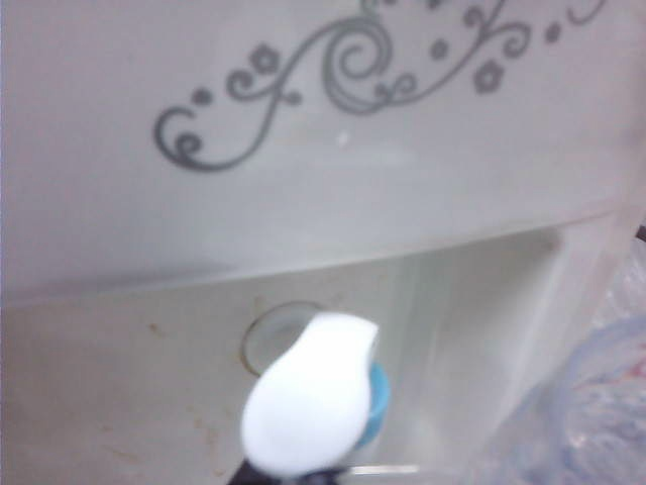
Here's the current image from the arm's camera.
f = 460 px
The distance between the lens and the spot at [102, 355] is 5 in.
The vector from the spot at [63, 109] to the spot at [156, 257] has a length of 1 in.
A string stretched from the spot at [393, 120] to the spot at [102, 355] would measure 4 in.
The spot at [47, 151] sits 3 in from the camera.
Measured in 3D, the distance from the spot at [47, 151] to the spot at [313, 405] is 2 in.
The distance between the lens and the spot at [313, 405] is 3 in.
